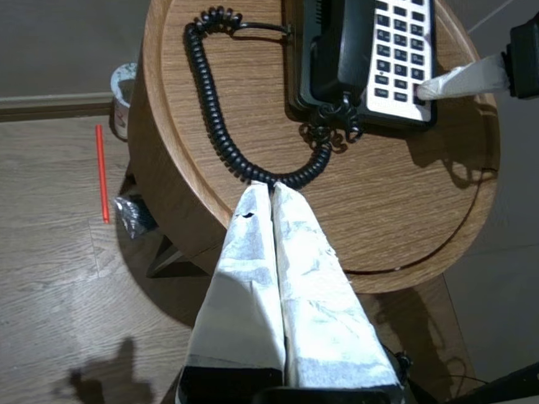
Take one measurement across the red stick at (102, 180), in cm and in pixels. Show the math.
Actual size ~ 23.4 cm
Edge pixels: (98, 124), (106, 222)
Size in pixels = sqrt((106 - 98)**2 + (222 - 124)**2) = 98 px
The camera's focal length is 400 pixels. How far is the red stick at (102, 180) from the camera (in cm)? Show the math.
Depth = focal length * actual size / size in pixels = 400 * 23.4 / 98 = 95.5 cm
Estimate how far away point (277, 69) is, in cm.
39.1
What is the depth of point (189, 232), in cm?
39.7
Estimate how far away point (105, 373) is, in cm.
81.7
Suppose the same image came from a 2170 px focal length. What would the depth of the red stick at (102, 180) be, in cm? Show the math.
Depth = focal length * actual size / size in pixels = 2170 * 23.4 / 98 = 518.1 cm
